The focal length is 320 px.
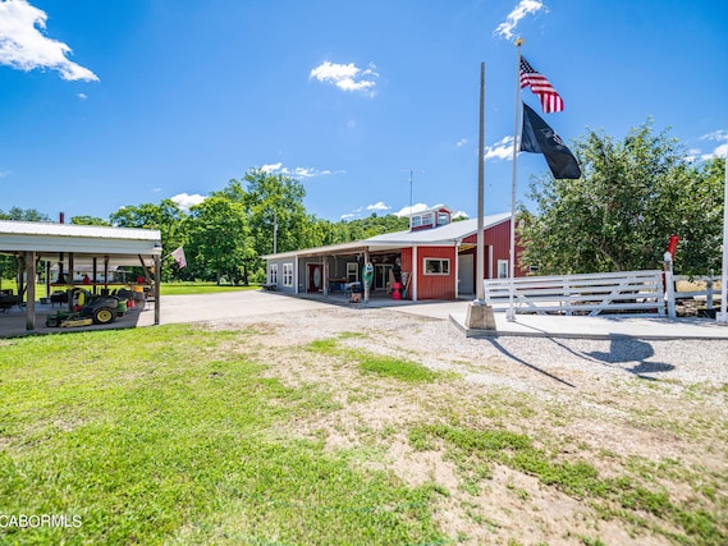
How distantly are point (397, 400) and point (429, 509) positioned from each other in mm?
1664

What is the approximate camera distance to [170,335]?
727 cm

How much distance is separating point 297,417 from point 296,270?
18882 millimetres

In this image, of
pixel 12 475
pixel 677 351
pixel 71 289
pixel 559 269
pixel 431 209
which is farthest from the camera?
pixel 431 209

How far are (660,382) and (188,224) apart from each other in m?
41.0

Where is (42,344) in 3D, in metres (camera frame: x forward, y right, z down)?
(6.16, -6.50, 1.44)

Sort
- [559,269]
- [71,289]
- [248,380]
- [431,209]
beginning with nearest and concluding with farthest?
[248,380] < [71,289] < [559,269] < [431,209]

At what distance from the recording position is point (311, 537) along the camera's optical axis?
174 cm

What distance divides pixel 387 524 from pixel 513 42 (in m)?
9.03

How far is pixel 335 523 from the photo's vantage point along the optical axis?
1845mm

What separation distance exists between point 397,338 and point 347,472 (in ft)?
15.9

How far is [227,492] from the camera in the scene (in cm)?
207

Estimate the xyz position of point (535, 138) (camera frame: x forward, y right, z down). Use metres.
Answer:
(6.92, 3.55, -2.81)

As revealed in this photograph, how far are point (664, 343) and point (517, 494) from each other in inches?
241

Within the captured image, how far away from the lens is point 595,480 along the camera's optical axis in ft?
7.66

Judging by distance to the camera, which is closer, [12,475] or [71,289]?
[12,475]

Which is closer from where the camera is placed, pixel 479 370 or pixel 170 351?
pixel 479 370

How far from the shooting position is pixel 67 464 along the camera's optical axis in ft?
7.57

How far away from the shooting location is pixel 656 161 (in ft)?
36.4

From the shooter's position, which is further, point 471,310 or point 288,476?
point 471,310

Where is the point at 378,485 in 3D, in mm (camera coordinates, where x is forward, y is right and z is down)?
(2226, 89, 1461)

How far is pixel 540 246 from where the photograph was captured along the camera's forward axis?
1302cm

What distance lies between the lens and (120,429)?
9.30 ft
